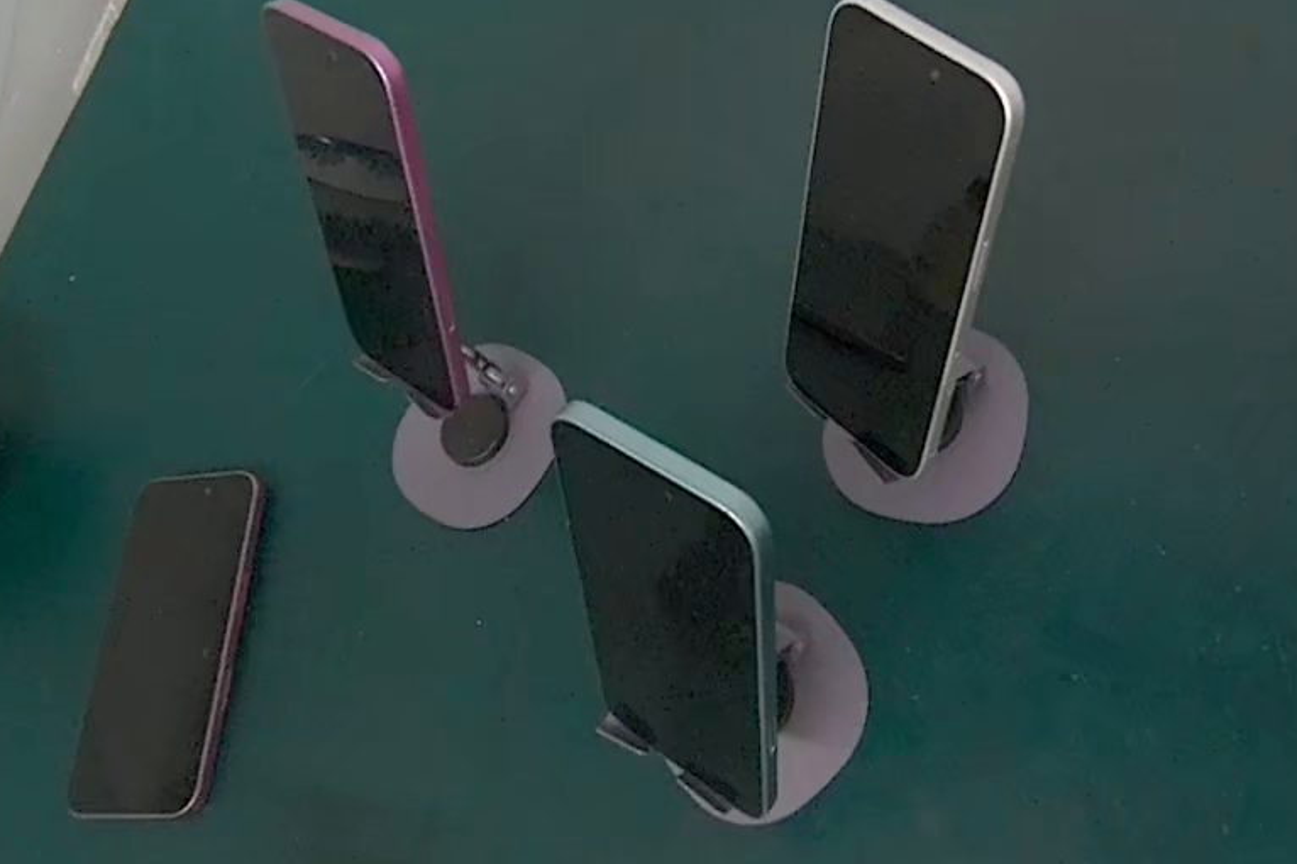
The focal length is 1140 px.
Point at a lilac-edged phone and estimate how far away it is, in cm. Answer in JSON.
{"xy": [346, 87], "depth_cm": 38.4}
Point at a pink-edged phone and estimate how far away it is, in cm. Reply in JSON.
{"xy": [154, 715], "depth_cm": 51.9}
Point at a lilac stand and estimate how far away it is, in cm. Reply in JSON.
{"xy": [471, 497], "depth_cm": 52.3}
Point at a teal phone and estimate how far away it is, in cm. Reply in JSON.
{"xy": [674, 539], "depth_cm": 30.8}
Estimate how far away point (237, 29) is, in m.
0.714
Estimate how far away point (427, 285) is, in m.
0.418
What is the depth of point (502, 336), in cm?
55.9
